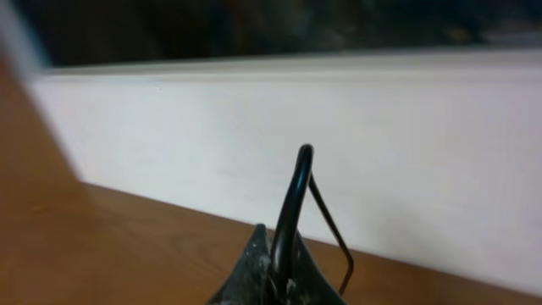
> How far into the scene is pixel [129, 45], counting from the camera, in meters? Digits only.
0.648
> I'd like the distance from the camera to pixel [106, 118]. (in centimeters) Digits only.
71.1
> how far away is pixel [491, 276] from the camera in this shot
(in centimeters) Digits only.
47.0
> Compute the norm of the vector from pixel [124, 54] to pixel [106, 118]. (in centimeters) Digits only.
17.1
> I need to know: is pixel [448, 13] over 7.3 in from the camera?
Yes
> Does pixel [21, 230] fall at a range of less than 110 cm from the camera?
Yes
